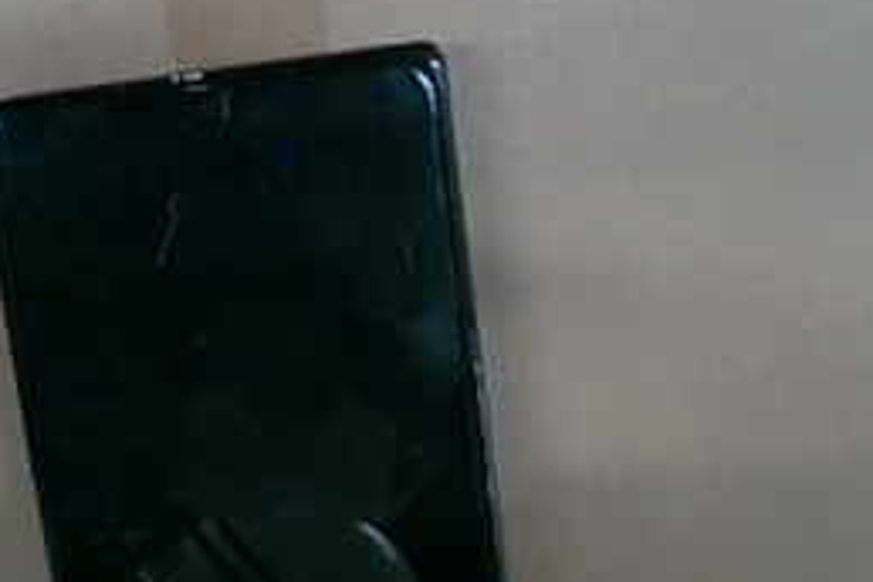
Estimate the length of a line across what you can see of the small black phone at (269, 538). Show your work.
Actual size: about 6.8 cm
Edge pixels: (52, 565), (495, 511)
Size in the image = sqrt((495 - 52)^2 + (565 - 511)^2) = 446 px
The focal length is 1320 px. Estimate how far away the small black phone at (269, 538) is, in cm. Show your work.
Distance from the camera = focal length * actual size / size in the image = 1320 * 6.8 / 446 = 20.1 cm
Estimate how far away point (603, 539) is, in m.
0.212
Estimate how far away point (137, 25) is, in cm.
19.7
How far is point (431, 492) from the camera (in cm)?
19.6
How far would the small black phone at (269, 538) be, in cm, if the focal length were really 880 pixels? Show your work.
Distance from the camera = focal length * actual size / size in the image = 880 * 6.8 / 446 = 13.4 cm
